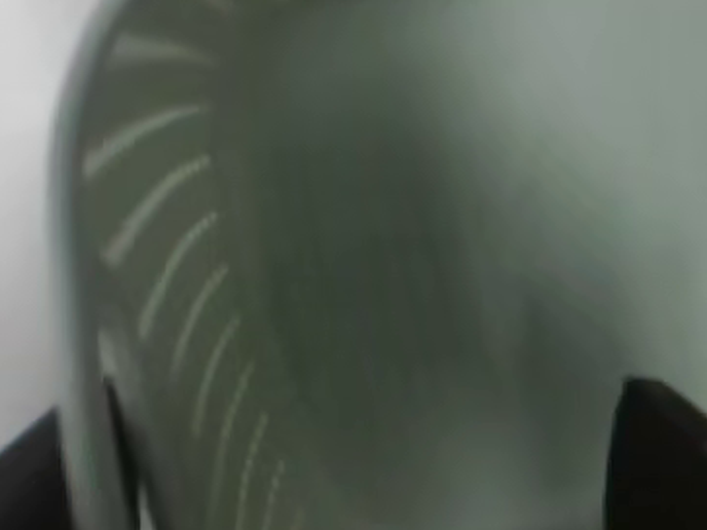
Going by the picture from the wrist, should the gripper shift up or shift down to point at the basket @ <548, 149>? Shift up.
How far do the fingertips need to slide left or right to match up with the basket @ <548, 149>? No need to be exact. From here, 4 cm right.
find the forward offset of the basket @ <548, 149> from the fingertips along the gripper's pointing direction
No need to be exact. Around 9 cm to go.
